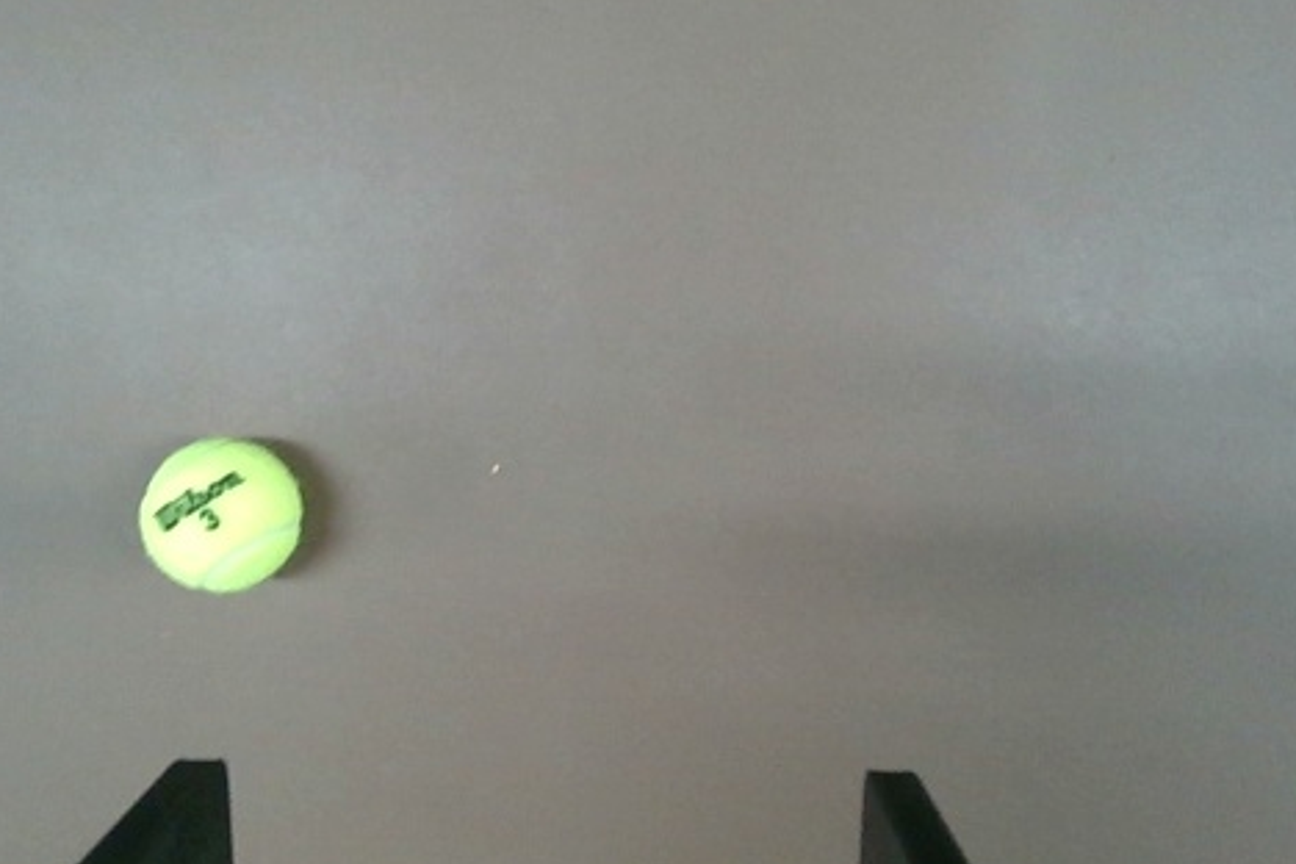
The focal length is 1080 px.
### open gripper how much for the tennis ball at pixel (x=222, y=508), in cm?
6.8 cm

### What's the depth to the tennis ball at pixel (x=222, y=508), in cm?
45.8 cm

